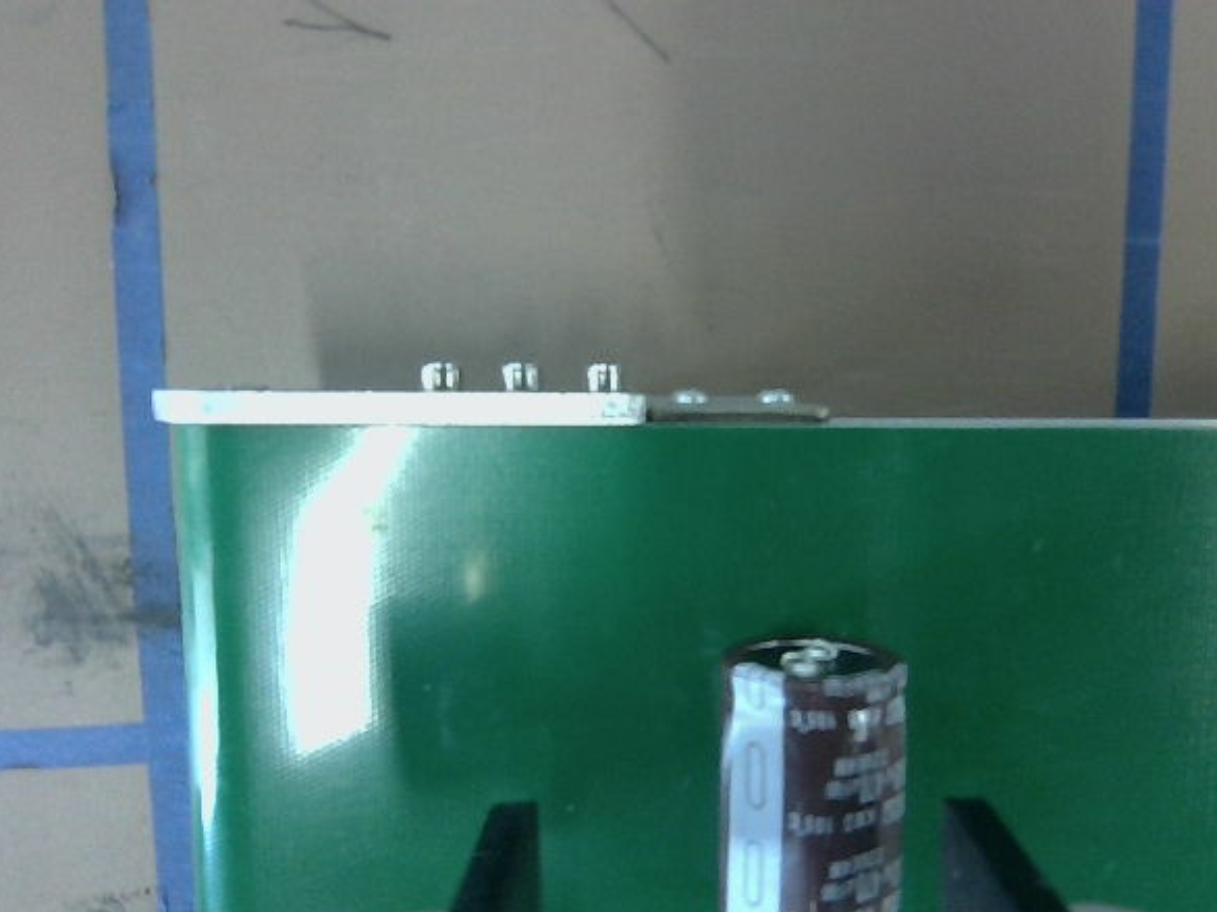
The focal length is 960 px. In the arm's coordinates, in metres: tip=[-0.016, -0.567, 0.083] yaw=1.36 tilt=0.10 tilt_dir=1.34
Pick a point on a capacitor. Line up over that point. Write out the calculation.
Capacitor: pixel (815, 813)
Where the gripper would land: (734, 846)
Gap right in the image ≈ 0.012 m
Gap up in the image ≈ 0.009 m
Image right, in the arm's axes = (cos(yaw), sin(yaw)) = (cos(1.36), sin(1.36)) = (0.209, 0.978)
Image up, in the arm's axes = (-sin(yaw), cos(yaw)) = (-0.978, 0.209)
Move = gap right × image right + gap up × image up = 0.012 × (0.209, 0.978) + 0.009 × (-0.978, 0.209) = (-0.006, 0.014) m
Goal = tip + move = (-0.016, -0.567) + (-0.006, 0.014) = (-0.022, -0.553) m
Distance to move = √((-0.006)² + 0.014²) = 0.015 m
Lined up already (within 0.02 m)? 0.015 < 0.02, so yes
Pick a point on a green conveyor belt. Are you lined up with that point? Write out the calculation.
Green conveyor belt: pixel (509, 622)
Where the gripper would land: (734, 846)
Gap right in the image ≈ -0.036 m
Gap up in the image ≈ 0.036 m
Image right, in the arm's axes = (cos(yaw), sin(yaw)) = (cos(1.36), sin(1.36)) = (0.209, 0.978)
Image up, in the arm's axes = (-sin(yaw), cos(yaw)) = (-0.978, 0.209)
Move = gap right × image right + gap up × image up = -0.036 × (0.209, 0.978) + 0.036 × (-0.978, 0.209) = (-0.043, -0.028) m
Goal = tip + move = (-0.016, -0.567) + (-0.043, -0.028) = (-0.059, -0.595) m
Distance to move = √((-0.043)² + (-0.028)²) = 0.051 m
Lined up (within 0.02 m)? 0.051 ≥ 0.02, so no
